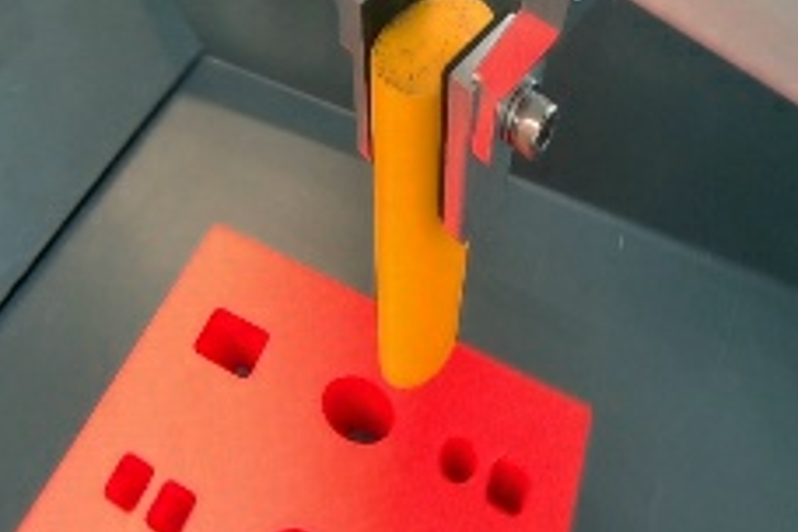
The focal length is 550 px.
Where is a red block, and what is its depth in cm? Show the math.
Pixel: (253, 435)
Endpoints: (54, 477), (579, 477)
Size in the image = 579 - 54 = 525 px
Physical size: about 25.0 cm
Distance from the camera = focal length * physical size / size in the image = 550 * 25.0 / 525 = 26.2 cm
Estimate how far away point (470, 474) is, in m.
0.28
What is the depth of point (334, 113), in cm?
44.8
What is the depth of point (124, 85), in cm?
42.8
